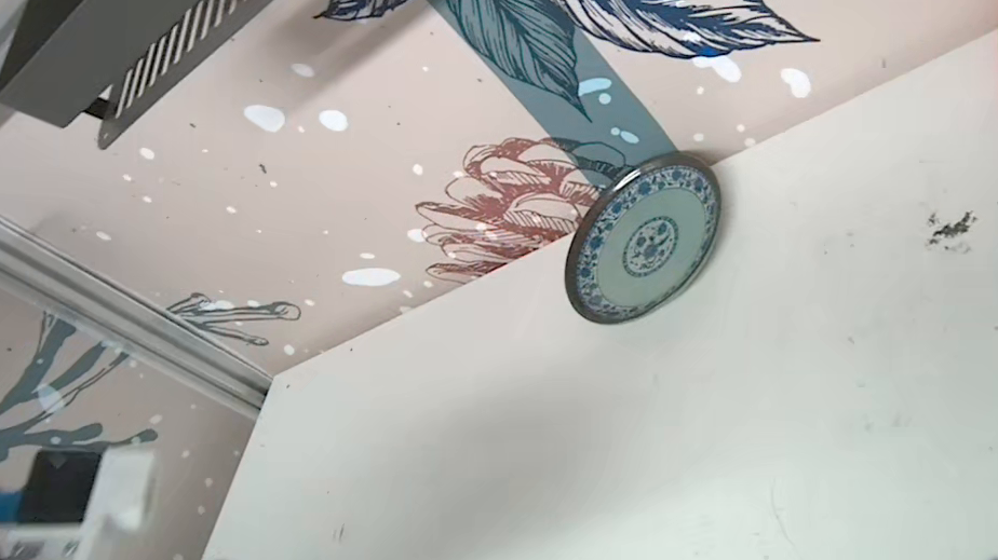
**Question:** If the blue-patterned plate at (651, 222) were nudged toward the picture's centre line, which way would it travel, right or left?
**Answer:** Left

**Question:** If this image were split down the middle into two tiles, which tile would lack the blue-patterned plate at (651, 222), left or right?
**Answer:** Left

